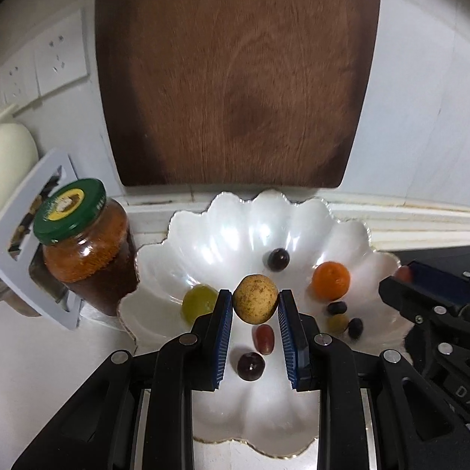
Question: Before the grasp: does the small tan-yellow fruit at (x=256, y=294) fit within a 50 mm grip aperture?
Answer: Yes

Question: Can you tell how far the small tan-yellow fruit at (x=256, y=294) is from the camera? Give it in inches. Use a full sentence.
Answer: From the lens, the small tan-yellow fruit at (x=256, y=294) is about 4.4 in away.

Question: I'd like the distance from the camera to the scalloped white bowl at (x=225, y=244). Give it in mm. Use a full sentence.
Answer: From the viewpoint of this photo, the scalloped white bowl at (x=225, y=244) is 286 mm away.

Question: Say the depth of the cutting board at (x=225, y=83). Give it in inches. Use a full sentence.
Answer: The cutting board at (x=225, y=83) appears at a camera distance of 6.9 in.

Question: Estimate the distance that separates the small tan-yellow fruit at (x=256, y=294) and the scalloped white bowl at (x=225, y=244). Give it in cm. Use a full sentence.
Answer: Between the small tan-yellow fruit at (x=256, y=294) and the scalloped white bowl at (x=225, y=244), the distance is 17.9 cm.

